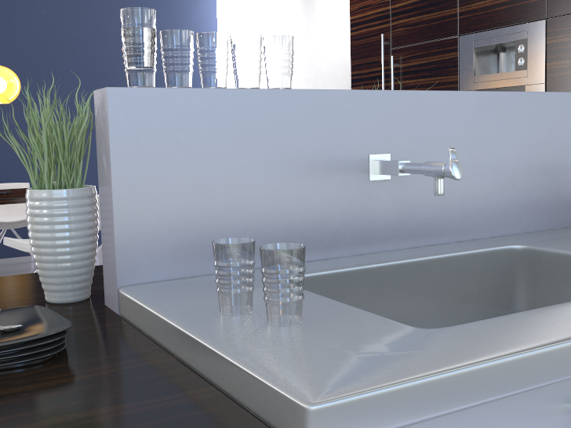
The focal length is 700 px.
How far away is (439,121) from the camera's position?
1.75m

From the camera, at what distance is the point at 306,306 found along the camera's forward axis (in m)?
1.17

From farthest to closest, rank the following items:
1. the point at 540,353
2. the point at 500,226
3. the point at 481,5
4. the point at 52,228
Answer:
the point at 481,5 → the point at 500,226 → the point at 52,228 → the point at 540,353

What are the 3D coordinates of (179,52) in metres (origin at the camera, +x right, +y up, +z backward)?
(-0.22, 0.33, -1.42)

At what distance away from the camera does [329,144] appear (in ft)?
5.23

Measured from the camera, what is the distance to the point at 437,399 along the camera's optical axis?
2.75ft

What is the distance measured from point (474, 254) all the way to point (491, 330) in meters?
0.72

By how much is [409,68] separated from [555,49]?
1446 mm

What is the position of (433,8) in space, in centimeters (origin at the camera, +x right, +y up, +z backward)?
(114, 159, -533)

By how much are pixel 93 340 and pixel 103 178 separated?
1.16ft

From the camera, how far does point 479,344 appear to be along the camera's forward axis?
938mm

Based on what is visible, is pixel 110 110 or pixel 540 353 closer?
pixel 540 353

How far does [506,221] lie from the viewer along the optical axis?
74.6 inches

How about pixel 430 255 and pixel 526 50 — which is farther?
pixel 526 50

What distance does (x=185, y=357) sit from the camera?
42.0 inches

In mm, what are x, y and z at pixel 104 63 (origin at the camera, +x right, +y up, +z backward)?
(-1985, 1649, -7622)

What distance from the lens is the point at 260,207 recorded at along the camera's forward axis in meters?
1.52

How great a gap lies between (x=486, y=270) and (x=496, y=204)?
9.1 inches

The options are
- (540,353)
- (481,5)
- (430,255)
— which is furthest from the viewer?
(481,5)

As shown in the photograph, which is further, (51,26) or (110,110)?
(51,26)

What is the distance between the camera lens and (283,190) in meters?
1.55

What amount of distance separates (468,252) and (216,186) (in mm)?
649

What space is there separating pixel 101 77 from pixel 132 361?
22.9ft
